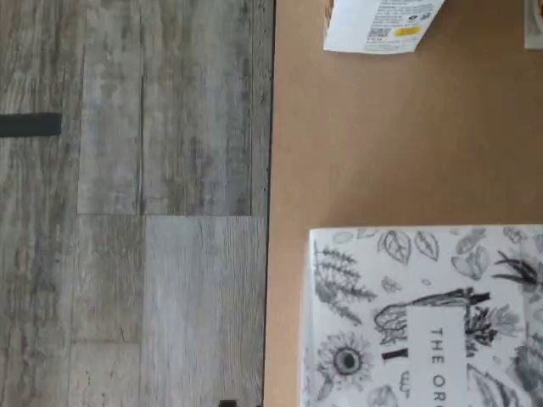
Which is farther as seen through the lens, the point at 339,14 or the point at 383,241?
the point at 339,14

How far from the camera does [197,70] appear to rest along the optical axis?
40.7 cm

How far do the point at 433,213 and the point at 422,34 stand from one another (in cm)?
10.7

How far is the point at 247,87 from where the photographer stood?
40.6 centimetres

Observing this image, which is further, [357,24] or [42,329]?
[42,329]

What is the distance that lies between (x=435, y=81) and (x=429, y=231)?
21.6cm

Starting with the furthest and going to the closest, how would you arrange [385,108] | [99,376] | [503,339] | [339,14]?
1. [99,376]
2. [385,108]
3. [339,14]
4. [503,339]

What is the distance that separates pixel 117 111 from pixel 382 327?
330 millimetres

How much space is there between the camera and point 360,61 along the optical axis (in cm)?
32.9

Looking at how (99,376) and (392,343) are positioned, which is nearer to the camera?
(392,343)

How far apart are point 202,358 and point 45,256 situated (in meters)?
0.143

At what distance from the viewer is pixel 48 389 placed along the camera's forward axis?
1.264ft

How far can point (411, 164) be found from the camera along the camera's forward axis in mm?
322

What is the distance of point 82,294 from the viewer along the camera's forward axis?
391 millimetres

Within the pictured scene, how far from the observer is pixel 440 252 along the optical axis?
0.449ft

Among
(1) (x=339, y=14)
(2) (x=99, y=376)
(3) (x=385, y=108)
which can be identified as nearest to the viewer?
(1) (x=339, y=14)

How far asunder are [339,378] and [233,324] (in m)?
0.262

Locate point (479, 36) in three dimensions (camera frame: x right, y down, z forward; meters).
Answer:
(0.128, -0.112, 0.328)

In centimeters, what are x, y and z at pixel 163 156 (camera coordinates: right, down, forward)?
(-9.1, -4.4, 40.1)

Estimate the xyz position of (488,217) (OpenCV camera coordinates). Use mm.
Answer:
(130, 3, 319)

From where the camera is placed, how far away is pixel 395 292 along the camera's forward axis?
136mm

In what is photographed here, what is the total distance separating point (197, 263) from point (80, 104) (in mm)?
156

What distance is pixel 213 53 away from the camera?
408mm
